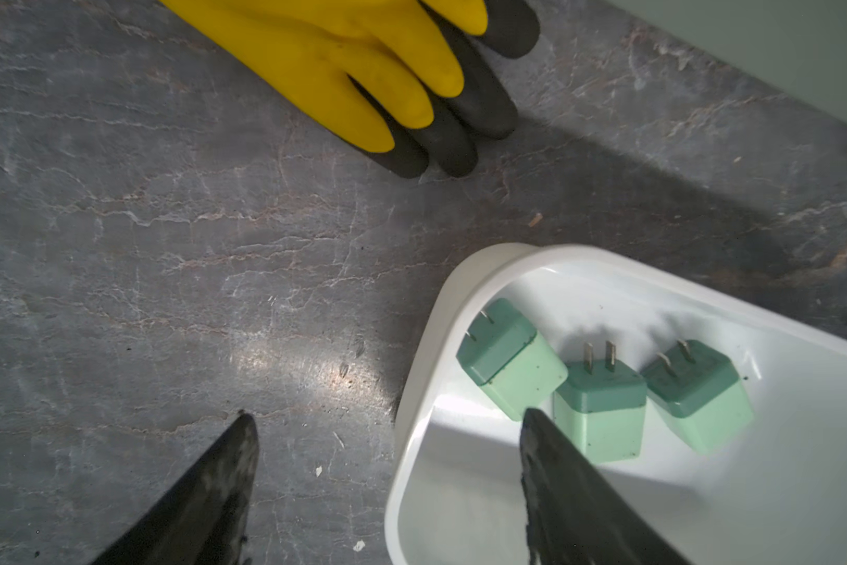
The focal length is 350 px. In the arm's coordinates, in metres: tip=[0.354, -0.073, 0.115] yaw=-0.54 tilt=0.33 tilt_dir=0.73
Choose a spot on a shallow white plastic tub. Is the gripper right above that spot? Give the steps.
Shallow white plastic tub: pixel (773, 502)
Going straight down, the gripper lands at: (363, 317)
Error right in the image ≈ 0.231 m
Error up in the image ≈ -0.099 m
Image right, in the arm's axes = (cos(yaw), sin(yaw)) = (cos(-0.54), sin(-0.54)) = (0.858, -0.514)
Image up, in the arm's axes = (-sin(yaw), cos(yaw)) = (0.514, 0.858)
Move = error right * image right + error up * image up = 0.231 * (0.858, -0.514) + (-0.099) * (0.514, 0.858) = (0.147, -0.204) m
Goal = tip + move = (0.354, -0.073) + (0.147, -0.204) = (0.501, -0.277) m
Length of the move = sqrt(0.147^2 + (-0.204)^2) = 0.251 m
Lined up (within 0.02 m)? 0.251 >= 0.02, so no
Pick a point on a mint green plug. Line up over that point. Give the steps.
Mint green plug: pixel (506, 357)
Going straight down, the gripper lands at: (363, 317)
Error right in the image ≈ 0.071 m
Error up in the image ≈ -0.013 m
Image right, in the arm's axes = (cos(yaw), sin(yaw)) = (cos(-0.54), sin(-0.54)) = (0.858, -0.514)
Image up, in the arm's axes = (-sin(yaw), cos(yaw)) = (0.514, 0.858)
Move = error right * image right + error up * image up = 0.071 * (0.858, -0.514) + (-0.013) * (0.514, 0.858) = (0.054, -0.048) m
Goal = tip + move = (0.354, -0.073) + (0.054, -0.048) = (0.408, -0.121) m
Length of the move = sqrt(0.054^2 + (-0.048)^2) = 0.072 m
Lined up before the move (within 0.02 m)? 0.072 >= 0.02, so no
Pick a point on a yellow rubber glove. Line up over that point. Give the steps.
Yellow rubber glove: pixel (315, 12)
Going straight down, the gripper lands at: (363, 317)
Error right in the image ≈ -0.021 m
Error up in the image ≈ 0.136 m
Image right, in the arm's axes = (cos(yaw), sin(yaw)) = (cos(-0.54), sin(-0.54)) = (0.858, -0.514)
Image up, in the arm's axes = (-sin(yaw), cos(yaw)) = (0.514, 0.858)
Move = error right * image right + error up * image up = -0.021 * (0.858, -0.514) + 0.136 * (0.514, 0.858) = (0.052, 0.127) m
Goal = tip + move = (0.354, -0.073) + (0.052, 0.127) = (0.406, 0.054) m
Length of the move = sqrt(0.052^2 + 0.127^2) = 0.137 m
Lined up before the move (within 0.02 m)? 0.137 >= 0.02, so no
